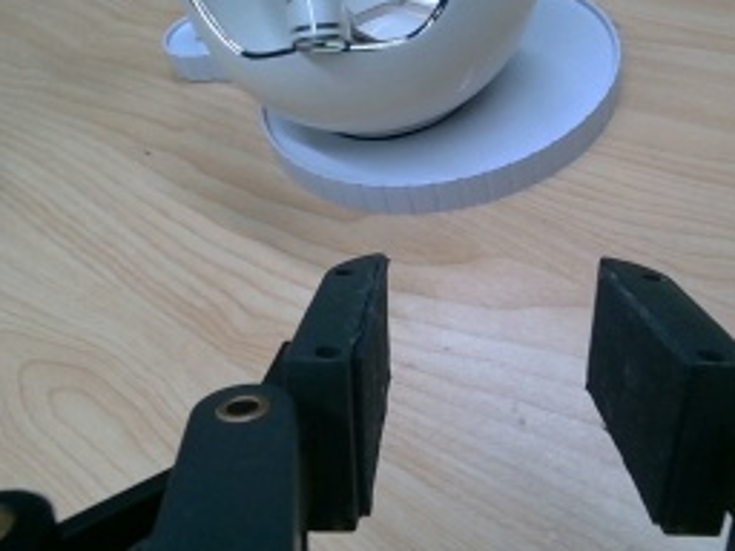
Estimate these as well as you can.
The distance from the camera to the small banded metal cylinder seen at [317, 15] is 194 mm.
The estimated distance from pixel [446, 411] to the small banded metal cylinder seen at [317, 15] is 128 mm.
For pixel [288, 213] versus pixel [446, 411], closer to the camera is pixel [446, 411].
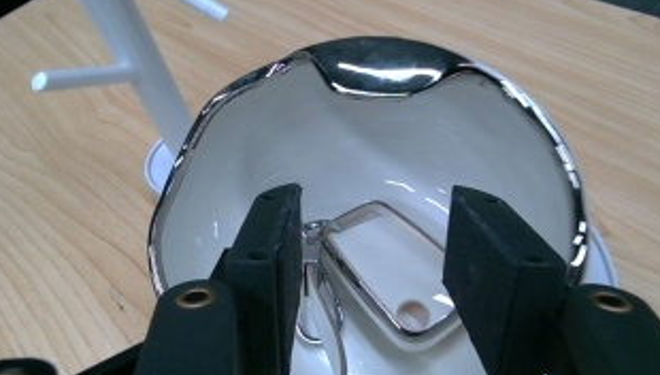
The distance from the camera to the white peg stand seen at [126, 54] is 204 mm.
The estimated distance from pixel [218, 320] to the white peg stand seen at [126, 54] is 174 mm.
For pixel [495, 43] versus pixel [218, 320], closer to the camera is pixel [218, 320].
